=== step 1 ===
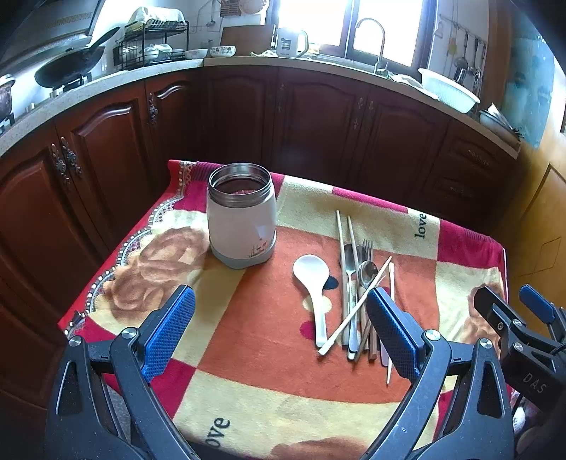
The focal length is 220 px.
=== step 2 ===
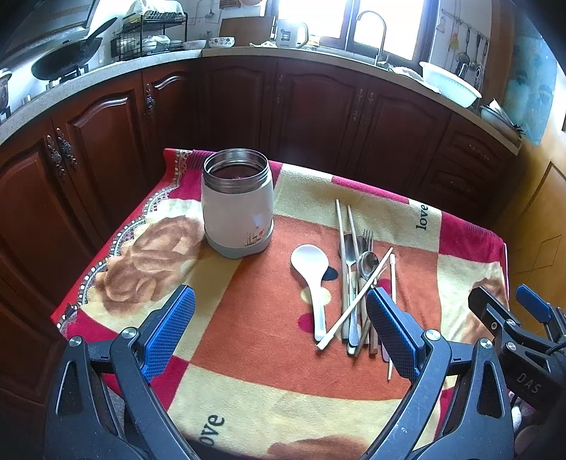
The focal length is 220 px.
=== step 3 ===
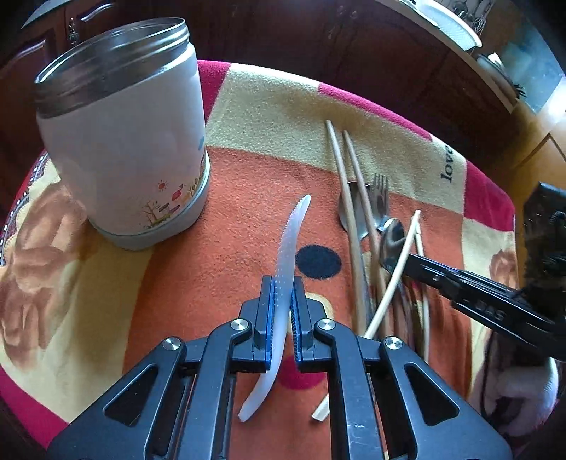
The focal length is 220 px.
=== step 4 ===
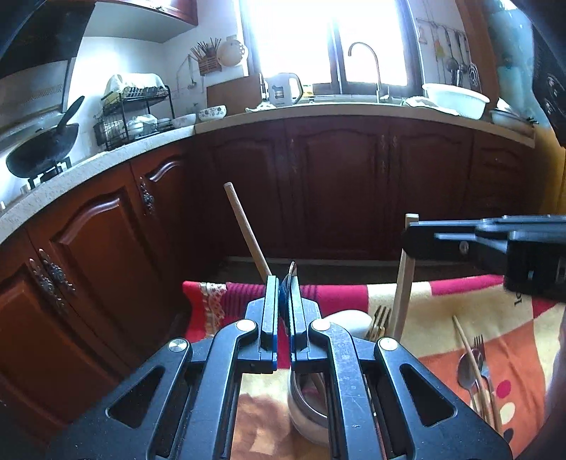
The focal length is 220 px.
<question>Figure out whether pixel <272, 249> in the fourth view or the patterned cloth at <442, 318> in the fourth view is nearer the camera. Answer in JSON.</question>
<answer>{"result": "patterned cloth at <442, 318> in the fourth view"}</answer>
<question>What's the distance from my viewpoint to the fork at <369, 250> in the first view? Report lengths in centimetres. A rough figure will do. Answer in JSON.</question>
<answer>{"result_cm": 37}</answer>
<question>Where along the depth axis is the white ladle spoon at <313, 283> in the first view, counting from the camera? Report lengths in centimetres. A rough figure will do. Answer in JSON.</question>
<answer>{"result_cm": 31}</answer>
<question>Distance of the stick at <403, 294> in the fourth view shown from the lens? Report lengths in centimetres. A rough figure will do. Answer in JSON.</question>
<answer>{"result_cm": 12}</answer>
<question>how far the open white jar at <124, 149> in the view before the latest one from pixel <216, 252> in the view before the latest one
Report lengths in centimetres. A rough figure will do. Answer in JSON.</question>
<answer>{"result_cm": 10}</answer>
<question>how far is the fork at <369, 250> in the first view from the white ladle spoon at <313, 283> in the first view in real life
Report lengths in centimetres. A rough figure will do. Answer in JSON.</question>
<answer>{"result_cm": 13}</answer>
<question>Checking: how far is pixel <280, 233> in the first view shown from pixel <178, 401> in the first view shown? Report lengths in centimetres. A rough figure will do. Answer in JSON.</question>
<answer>{"result_cm": 31}</answer>
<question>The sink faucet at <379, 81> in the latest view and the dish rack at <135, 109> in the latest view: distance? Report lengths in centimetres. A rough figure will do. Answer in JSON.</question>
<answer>{"result_cm": 144}</answer>
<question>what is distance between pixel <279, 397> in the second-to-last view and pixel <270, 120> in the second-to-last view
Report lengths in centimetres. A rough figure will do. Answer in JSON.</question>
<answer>{"result_cm": 23}</answer>
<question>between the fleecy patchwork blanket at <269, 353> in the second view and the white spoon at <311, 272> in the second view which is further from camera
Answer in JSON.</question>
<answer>{"result": "white spoon"}</answer>
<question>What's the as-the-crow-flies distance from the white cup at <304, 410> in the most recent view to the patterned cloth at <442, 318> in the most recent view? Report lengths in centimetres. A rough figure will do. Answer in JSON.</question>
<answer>{"result_cm": 24}</answer>
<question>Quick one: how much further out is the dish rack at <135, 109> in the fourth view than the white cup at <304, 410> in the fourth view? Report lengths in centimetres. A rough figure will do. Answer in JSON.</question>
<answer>{"result_cm": 87}</answer>
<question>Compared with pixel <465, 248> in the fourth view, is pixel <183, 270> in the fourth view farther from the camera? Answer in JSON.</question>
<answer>{"result": true}</answer>
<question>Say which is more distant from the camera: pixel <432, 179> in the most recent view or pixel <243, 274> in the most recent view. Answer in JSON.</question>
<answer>{"result": "pixel <243, 274> in the most recent view"}</answer>
